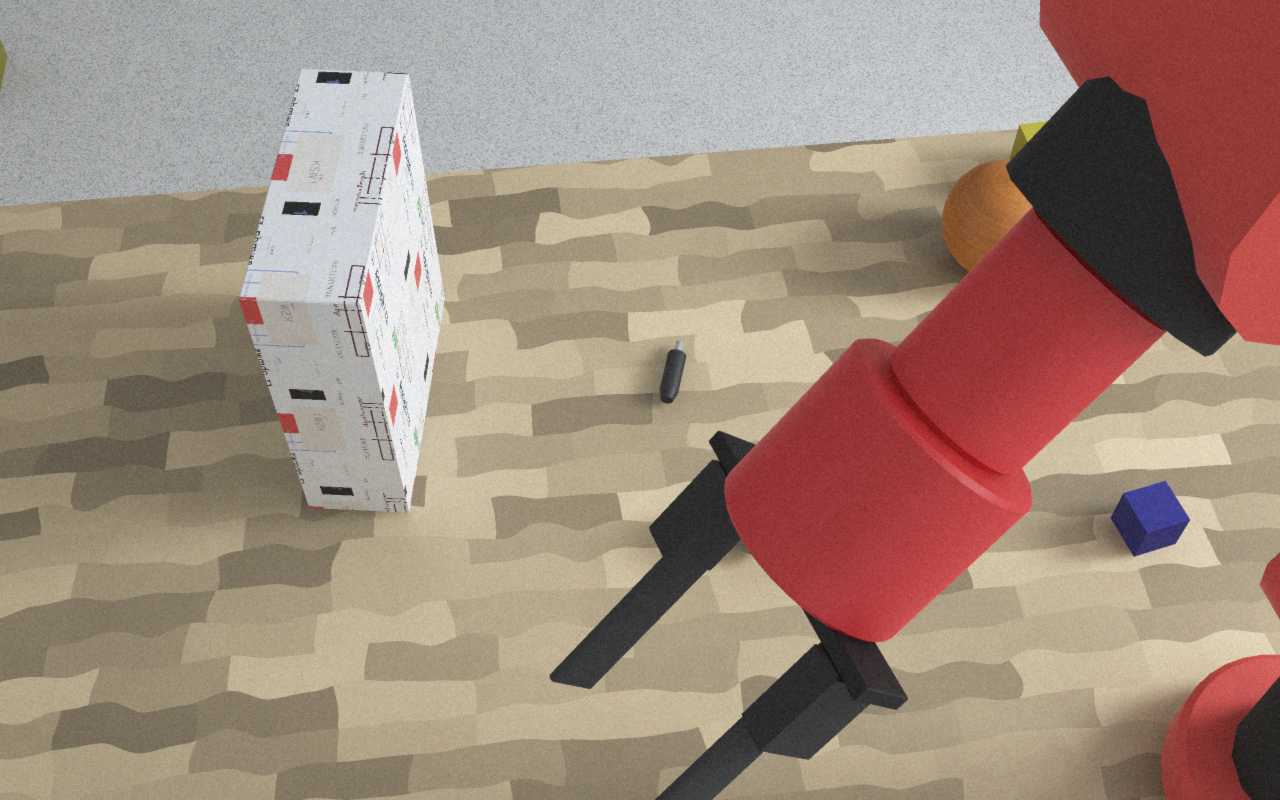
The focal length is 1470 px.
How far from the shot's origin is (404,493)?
87.3cm

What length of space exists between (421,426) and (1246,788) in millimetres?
511

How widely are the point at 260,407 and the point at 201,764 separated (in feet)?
0.78

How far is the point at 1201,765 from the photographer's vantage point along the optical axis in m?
0.77

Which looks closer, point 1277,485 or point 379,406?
point 379,406

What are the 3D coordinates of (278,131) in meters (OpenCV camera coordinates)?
(-0.487, -0.362, 1.987)

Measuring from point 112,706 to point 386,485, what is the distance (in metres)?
0.19

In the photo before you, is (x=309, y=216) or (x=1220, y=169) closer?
(x=1220, y=169)

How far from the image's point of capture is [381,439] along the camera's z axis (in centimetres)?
82.7

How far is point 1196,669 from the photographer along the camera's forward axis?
83.6 cm

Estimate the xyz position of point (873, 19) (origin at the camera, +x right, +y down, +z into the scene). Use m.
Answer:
(0.337, -0.549, 2.126)

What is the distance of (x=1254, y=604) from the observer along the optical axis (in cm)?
86.0

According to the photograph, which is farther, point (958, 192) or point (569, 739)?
point (958, 192)

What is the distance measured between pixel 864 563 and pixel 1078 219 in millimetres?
113

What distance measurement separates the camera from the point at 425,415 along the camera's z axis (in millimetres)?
934

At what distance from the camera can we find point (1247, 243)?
34.7 centimetres

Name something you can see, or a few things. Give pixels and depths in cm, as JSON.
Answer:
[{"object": "box", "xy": [348, 289], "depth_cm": 73.3}, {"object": "plug", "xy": [672, 373], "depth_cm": 93.9}]

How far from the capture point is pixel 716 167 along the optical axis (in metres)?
1.06
